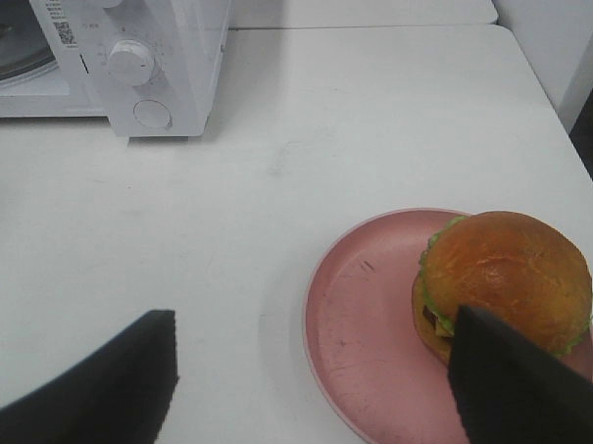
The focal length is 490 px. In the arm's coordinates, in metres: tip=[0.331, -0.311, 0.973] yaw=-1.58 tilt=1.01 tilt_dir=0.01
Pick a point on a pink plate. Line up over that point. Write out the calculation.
Pink plate: at (358, 343)
Going straight down, the gripper lands: below the image
Error right in the image ≈ 0.034 m
Error up in the image ≈ 0.098 m
Image right, in the arm's axes = (cos(yaw), sin(yaw)) = (cos(-1.58), sin(-1.58)) = (-0.009, -1.000)
Image up, in the arm's axes = (-sin(yaw), cos(yaw)) = (1.000, -0.009)
Move = error right · image right + error up · image up = 0.034 · (-0.009, -1.000) + 0.098 · (1.000, -0.009) = (0.098, -0.035) m
Goal = tip + move = (0.331, -0.311) + (0.098, -0.035) = (0.429, -0.346) m
Length of the move = √(0.098² + (-0.035)²) = 0.104 m
Lined up before the move (within 0.02 m)? 0.104 ≥ 0.02, so no
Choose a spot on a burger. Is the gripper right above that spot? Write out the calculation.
Burger: at (507, 280)
Going straight down, the gripper lands: below the image
Error right in the image ≈ 0.117 m
Error up in the image ≈ 0.099 m
Image right, in the arm's axes = (cos(yaw), sin(yaw)) = (cos(-1.58), sin(-1.58)) = (-0.009, -1.000)
Image up, in the arm's axes = (-sin(yaw), cos(yaw)) = (1.000, -0.009)
Move = error right · image right + error up · image up = 0.117 · (-0.009, -1.000) + 0.099 · (1.000, -0.009) = (0.098, -0.118) m
Goal = tip + move = (0.331, -0.311) + (0.098, -0.118) = (0.429, -0.429) m
Length of the move = √(0.098² + (-0.118)²) = 0.153 m
Lined up (within 0.02 m)? 0.153 ≥ 0.02, so no
